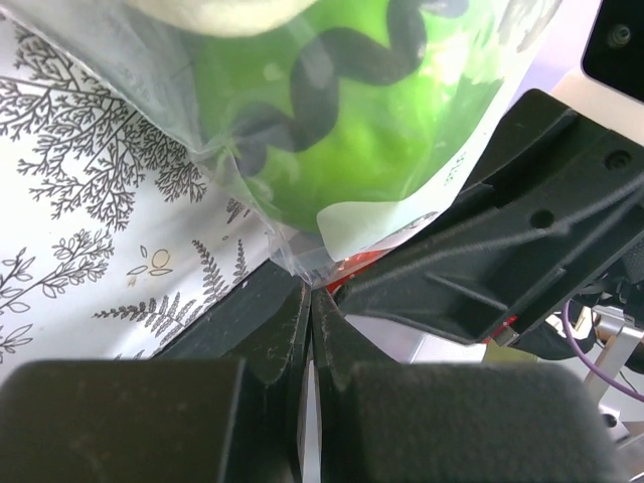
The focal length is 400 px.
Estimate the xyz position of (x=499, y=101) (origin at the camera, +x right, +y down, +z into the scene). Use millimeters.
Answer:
(44, -34, 93)

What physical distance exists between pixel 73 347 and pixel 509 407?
0.128 meters

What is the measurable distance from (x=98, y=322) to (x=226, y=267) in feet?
0.197

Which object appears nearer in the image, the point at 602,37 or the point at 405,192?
the point at 405,192

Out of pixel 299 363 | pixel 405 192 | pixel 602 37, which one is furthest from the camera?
pixel 602 37

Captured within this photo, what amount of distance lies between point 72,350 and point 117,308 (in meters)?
0.018

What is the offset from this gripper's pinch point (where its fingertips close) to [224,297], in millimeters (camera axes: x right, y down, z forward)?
(-41, 7, 37)

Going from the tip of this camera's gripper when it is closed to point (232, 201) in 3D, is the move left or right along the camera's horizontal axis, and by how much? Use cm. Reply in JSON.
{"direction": "left", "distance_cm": 3.3}

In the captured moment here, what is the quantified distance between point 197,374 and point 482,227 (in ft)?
0.443

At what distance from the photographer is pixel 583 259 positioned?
16.3 cm

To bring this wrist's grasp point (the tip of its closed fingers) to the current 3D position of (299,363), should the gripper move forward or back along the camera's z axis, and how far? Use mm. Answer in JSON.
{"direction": "back", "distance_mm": 70}

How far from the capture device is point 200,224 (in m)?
0.152

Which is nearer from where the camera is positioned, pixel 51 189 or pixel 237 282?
pixel 51 189

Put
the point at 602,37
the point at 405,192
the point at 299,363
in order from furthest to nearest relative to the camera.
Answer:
the point at 602,37 > the point at 405,192 > the point at 299,363

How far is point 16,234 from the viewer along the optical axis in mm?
97

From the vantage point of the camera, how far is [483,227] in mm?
145

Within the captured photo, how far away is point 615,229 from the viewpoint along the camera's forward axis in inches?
6.15

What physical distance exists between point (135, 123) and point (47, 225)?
37 mm

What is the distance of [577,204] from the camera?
14.0 cm

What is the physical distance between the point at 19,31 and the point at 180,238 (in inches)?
3.00

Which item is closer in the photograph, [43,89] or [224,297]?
[43,89]

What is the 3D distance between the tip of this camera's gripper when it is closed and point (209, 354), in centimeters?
7.2

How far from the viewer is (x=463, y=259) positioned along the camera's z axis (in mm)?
151

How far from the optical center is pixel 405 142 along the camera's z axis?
0.089m

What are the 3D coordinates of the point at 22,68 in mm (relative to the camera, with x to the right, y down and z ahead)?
(-65, -39, 87)

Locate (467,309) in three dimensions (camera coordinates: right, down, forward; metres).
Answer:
(0.068, 0.028, 0.174)

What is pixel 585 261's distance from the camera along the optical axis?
16.3cm
